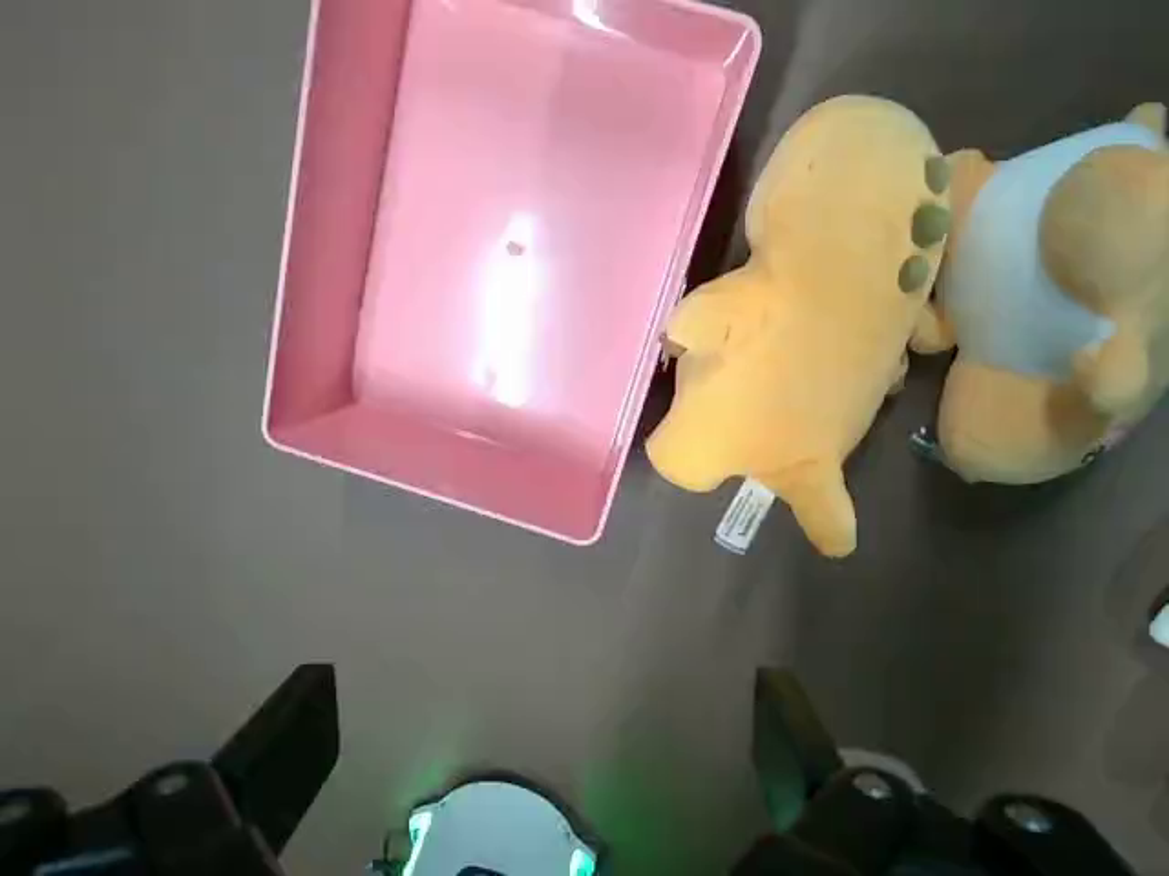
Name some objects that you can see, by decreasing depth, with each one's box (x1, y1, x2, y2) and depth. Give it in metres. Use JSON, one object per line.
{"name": "pink plastic tray", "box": [263, 0, 760, 544], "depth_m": 0.506}
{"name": "yellow plush toy", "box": [648, 97, 950, 557], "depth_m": 0.397}
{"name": "yellow plush toy", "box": [937, 104, 1169, 484], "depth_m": 0.374}

